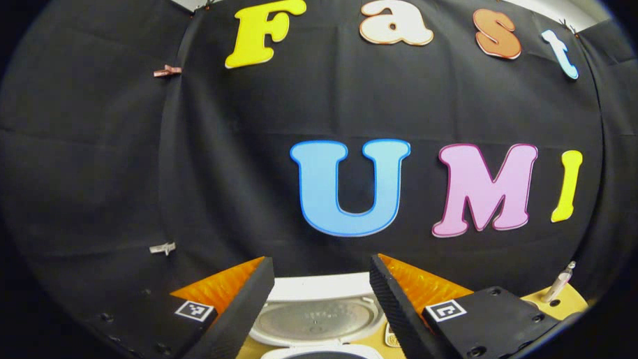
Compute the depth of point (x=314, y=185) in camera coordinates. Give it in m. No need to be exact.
About 0.63 metres from the camera.
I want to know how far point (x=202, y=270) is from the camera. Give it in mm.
About 694 millimetres.
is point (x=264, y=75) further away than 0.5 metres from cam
yes
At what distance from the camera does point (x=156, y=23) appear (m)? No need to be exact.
It's about 0.50 metres away.
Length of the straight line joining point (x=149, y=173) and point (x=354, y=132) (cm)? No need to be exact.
~70 centimetres
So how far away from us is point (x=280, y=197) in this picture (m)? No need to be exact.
Depth: 0.65 metres.
